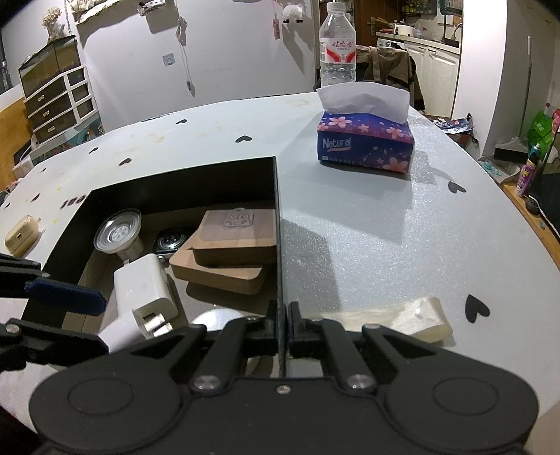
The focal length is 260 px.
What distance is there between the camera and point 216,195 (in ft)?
0.748

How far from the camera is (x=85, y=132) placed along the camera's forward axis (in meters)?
0.902

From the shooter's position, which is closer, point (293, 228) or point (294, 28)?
point (293, 228)

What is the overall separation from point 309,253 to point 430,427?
188 millimetres

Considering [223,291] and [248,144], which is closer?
[223,291]

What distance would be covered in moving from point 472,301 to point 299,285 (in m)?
0.147

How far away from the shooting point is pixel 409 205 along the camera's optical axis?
25.6 centimetres

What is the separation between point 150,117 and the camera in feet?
3.497

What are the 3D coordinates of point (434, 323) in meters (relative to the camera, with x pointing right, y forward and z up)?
(0.100, 0.149, -0.054)

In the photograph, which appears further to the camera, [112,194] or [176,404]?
[112,194]

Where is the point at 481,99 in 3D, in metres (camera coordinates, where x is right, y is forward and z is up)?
(1.181, 1.061, 0.870)

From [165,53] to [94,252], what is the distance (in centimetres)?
113.2

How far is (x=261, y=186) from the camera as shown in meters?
0.222

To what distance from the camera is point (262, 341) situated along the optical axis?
0.090m

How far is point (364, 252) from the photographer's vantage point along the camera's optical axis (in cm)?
21.7

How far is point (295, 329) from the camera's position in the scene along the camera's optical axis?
9.4cm

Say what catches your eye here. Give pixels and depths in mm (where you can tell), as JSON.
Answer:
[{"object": "beige case", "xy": [21, 235]}, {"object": "cream strip", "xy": [396, 320], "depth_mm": 165}, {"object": "tissue box", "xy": [364, 140], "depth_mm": 276}, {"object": "water bottle", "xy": [338, 46]}]

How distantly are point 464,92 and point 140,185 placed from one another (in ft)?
6.191
